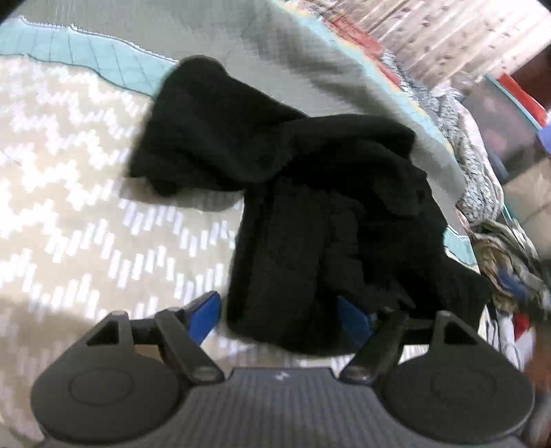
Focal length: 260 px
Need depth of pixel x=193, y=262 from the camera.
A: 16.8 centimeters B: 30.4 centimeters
A
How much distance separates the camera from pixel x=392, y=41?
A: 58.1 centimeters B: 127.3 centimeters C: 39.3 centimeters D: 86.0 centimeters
D
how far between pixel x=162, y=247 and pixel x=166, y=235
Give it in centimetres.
1.0 centimeters
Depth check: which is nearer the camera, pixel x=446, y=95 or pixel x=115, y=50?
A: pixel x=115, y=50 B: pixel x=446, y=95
A
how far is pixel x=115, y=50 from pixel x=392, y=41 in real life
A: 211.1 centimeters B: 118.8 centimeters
B
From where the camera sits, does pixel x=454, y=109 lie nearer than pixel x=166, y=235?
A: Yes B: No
B
